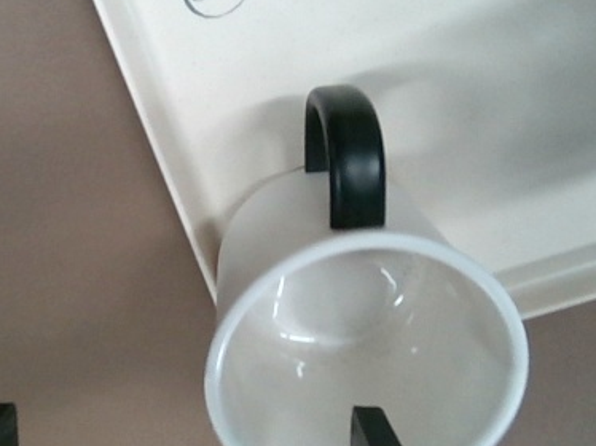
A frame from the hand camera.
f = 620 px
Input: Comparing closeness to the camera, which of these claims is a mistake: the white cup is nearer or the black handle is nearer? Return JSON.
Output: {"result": "the white cup is nearer"}
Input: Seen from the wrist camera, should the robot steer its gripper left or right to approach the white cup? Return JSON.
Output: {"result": "right"}
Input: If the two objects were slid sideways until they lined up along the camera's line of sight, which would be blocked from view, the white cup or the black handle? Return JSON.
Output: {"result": "the white cup"}
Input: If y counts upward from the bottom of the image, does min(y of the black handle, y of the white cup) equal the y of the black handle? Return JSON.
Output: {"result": "no"}
